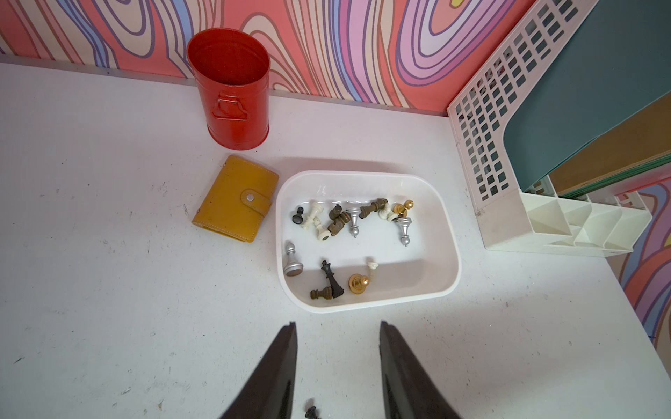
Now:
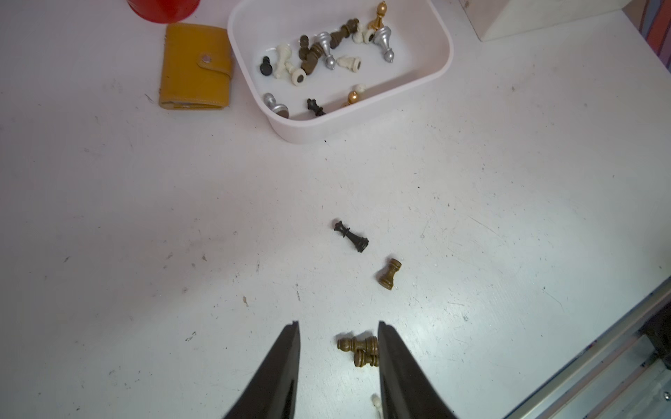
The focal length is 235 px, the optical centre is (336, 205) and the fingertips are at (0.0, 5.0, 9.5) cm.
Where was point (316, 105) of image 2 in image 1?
[329, 269]
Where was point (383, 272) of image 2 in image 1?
out of view
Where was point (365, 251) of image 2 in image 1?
out of view
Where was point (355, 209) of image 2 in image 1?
[334, 393]
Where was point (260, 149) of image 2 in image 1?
[264, 294]
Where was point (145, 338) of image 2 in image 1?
out of view
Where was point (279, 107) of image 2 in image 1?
[294, 265]
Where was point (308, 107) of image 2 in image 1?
[322, 267]
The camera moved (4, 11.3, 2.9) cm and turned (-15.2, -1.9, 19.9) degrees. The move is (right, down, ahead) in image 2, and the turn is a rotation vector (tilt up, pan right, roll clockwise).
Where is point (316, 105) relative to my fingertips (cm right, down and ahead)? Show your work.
Match in image 1: (329, 269)
Lens distortion: small, but non-square pixels can throw off triangulation
Depth by eye ≈ 30.1 cm
Right of the camera ≈ -2.6 cm
Down from the camera ≈ -12.1 cm
Offset = (right, down, depth) - fingertips = (-2.6, -12.1, 30.1) - (0.0, 5.0, 9.5) = (-2.6, -17.1, 20.6) cm
Between the fingers? no
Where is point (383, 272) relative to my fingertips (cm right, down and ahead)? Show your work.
Match in image 1: out of view, so can't triangulate
Depth by eye ≈ 27.6 cm
Right of the camera ≈ 5.5 cm
Down from the camera ≈ 7.3 cm
Offset = (right, down, depth) - fingertips = (5.5, 7.3, 27.6) - (0.0, 5.0, 9.5) = (5.5, 2.3, 18.1) cm
Between the fingers? no
